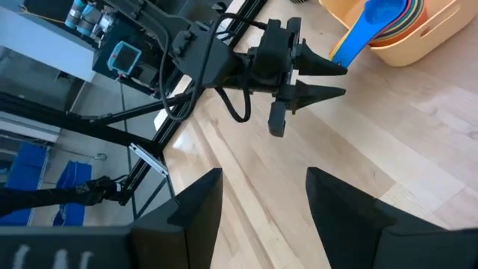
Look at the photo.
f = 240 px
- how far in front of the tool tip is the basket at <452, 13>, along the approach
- 0.23 m
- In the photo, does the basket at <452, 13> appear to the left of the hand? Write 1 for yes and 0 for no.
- 0
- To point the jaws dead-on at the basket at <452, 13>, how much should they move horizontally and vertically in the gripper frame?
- right: 0.24 m, up: 0.09 m
